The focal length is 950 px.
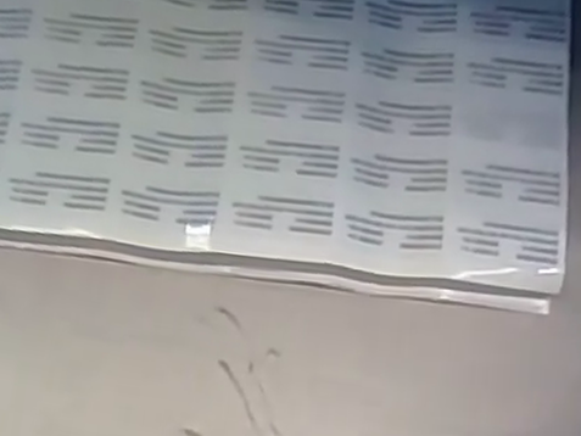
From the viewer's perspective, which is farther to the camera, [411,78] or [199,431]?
[411,78]

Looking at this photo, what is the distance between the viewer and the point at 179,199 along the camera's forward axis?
27.4 centimetres

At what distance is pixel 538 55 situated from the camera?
29.7cm

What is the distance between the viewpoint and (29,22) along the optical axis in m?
0.294

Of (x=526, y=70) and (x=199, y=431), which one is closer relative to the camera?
(x=199, y=431)

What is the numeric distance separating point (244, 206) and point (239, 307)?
0.095 ft

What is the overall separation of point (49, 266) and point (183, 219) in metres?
0.041

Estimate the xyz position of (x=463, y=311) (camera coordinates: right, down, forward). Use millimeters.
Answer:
(49, 27, 273)

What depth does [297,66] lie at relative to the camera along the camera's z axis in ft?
0.956

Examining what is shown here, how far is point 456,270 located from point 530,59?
7.4 cm

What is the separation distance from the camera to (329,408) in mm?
263

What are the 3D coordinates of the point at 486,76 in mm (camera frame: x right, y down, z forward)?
(59, -43, 294)

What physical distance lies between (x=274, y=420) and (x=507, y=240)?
8.3 centimetres

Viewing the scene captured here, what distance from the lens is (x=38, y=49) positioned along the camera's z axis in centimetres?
29.0

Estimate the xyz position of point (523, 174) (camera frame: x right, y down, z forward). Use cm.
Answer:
(6.8, -1.2, 28.2)

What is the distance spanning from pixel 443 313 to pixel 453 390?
0.022 m

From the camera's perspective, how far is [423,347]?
0.886ft

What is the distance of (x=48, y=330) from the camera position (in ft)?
0.872

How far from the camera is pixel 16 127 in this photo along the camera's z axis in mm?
279

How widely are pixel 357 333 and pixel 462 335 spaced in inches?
1.17
